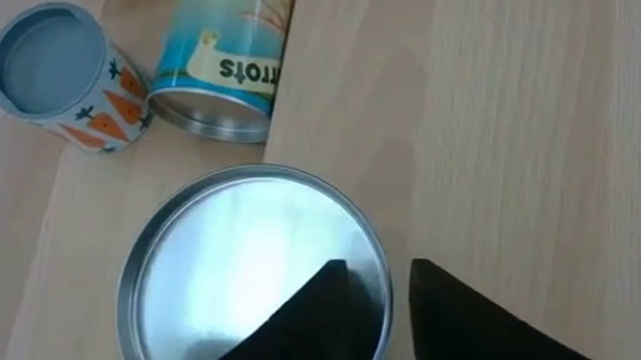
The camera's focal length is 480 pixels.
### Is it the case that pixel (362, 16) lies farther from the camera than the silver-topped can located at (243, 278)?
yes

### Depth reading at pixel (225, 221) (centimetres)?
12.2 centimeters

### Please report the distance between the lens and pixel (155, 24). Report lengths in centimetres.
31.3 centimeters

